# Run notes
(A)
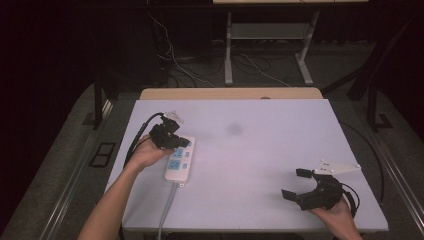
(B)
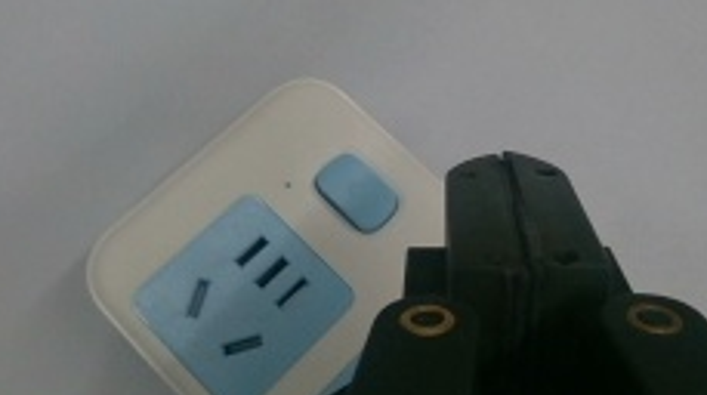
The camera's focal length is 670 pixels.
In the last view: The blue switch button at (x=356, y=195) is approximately 0.01 metres in width.
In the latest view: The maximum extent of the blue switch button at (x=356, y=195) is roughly 0.02 metres.
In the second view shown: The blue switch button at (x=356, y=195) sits 0.15 metres from the camera.
